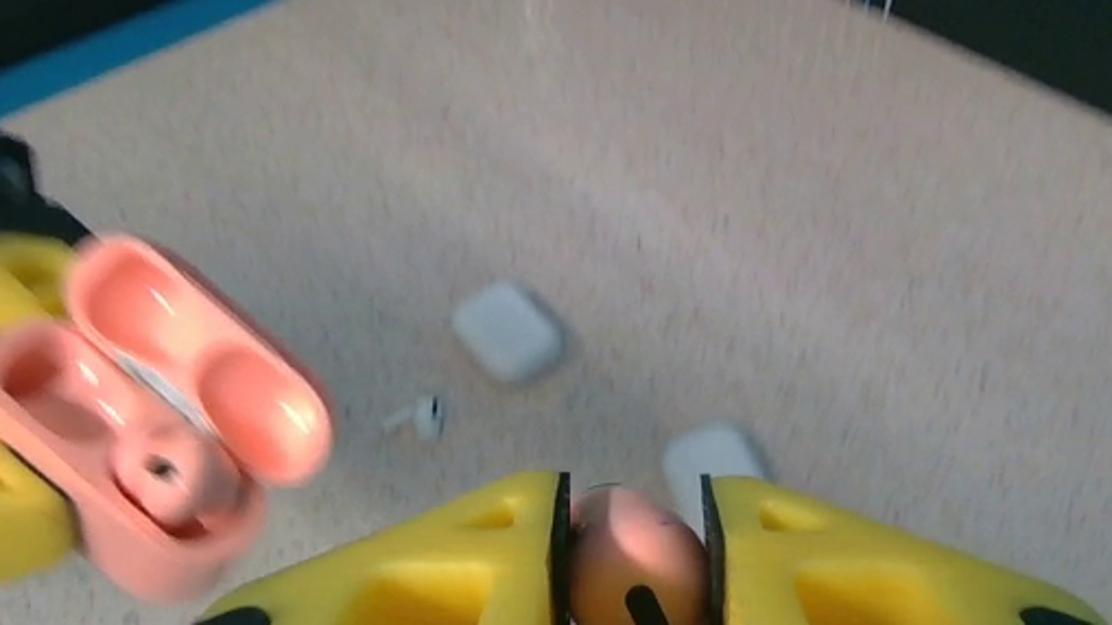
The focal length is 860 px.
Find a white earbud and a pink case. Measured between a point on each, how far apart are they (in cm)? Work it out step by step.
White earbud: at (427, 411), depth ≈ 42.6 cm
Pink case: at (51, 390), depth ≈ 16.0 cm
Offset in the image plane ≈ 7.0 cm
Depth offset = 42.6 − 16.0 = 26.6 cm
Distance = √(offset in the image plane² + depth offset²) = √(7.0² + 26.6²) = 27.5 cm
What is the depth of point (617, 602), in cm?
8.1
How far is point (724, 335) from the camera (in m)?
0.47
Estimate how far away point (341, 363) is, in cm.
46.0
